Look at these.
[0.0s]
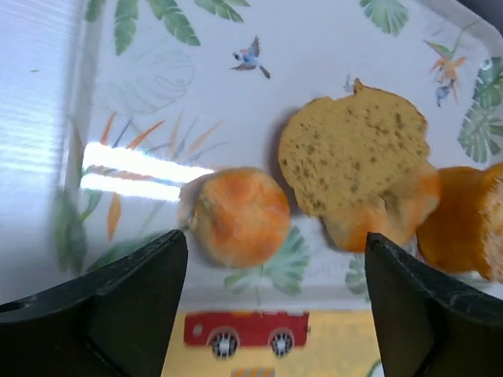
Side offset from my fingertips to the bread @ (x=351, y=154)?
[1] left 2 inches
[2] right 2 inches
[2] right 2 inches
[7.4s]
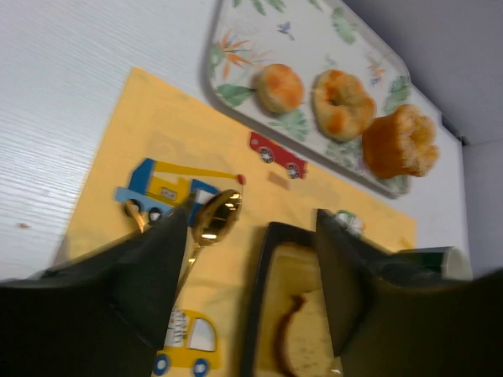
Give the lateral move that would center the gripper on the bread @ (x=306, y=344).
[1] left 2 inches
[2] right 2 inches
[2] right 2 inches
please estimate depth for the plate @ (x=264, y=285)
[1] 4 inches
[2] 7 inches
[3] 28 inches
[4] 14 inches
[4] 14 inches
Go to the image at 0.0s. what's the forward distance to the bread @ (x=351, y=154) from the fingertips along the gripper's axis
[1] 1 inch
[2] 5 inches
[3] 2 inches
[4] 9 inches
[2] 5 inches
